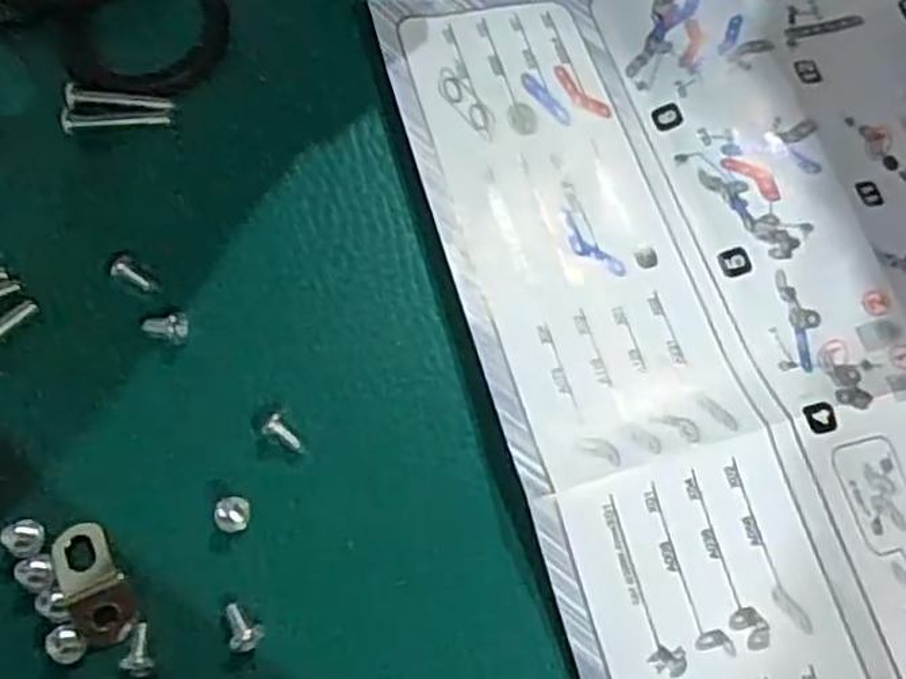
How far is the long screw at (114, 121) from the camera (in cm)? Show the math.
Edge pixels: (60, 122), (170, 124)
Actual size: about 2.4 cm
Size in the image = sqrt((170 - 60)^2 + (124 - 122)^2) = 110 px
Focal length: about 860 px
Distance from the camera = focal length * actual size / size in the image = 860 * 2.4 / 110 = 18.8 cm
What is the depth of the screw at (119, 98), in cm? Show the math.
Edge pixels: (64, 96), (171, 100)
Actual size: about 2.3 cm
Size in the image = sqrt((171 - 64)^2 + (100 - 96)^2) = 107 px
Distance from the camera = focal length * actual size / size in the image = 860 * 2.3 / 107 = 18.5 cm
